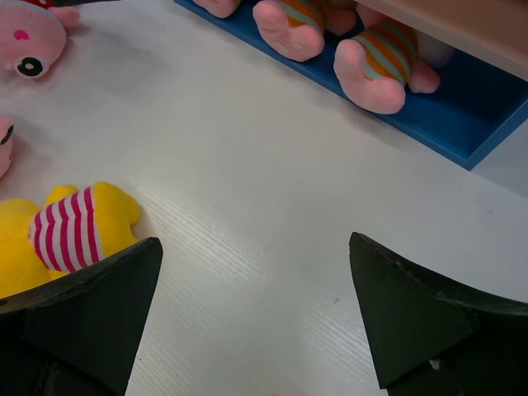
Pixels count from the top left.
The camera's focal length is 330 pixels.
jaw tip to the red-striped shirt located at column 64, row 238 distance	8.7 inches.
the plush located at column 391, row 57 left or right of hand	Right.
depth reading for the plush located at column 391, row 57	13.7 inches.
